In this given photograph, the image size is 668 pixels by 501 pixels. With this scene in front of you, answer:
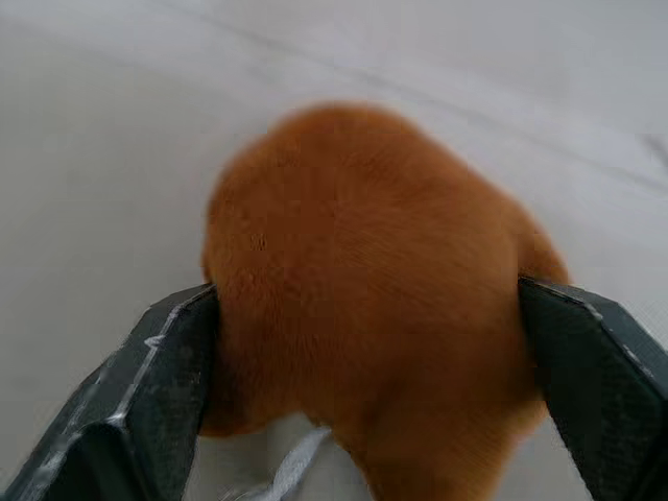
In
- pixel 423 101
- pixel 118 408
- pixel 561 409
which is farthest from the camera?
pixel 423 101

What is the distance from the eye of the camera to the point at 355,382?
82 mm

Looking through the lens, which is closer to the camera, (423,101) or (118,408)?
(118,408)

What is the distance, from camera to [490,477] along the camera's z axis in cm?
8.6

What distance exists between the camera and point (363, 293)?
0.273 feet

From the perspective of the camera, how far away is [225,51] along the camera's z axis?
0.566 feet

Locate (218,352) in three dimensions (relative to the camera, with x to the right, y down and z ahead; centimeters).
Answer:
(-2.3, 2.1, 8.5)

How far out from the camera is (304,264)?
0.279 ft

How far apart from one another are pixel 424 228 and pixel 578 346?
3.6 cm

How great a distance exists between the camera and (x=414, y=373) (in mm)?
82

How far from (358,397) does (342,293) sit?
21 mm

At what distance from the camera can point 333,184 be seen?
9.2 centimetres

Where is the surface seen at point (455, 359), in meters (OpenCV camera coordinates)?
(0.026, 0.022, 0.083)

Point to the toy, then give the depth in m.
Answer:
(365,303), 0.083 m

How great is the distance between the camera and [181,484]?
0.071 m

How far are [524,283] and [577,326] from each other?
20 millimetres

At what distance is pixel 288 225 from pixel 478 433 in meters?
0.058

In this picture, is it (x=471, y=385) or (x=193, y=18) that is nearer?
(x=471, y=385)
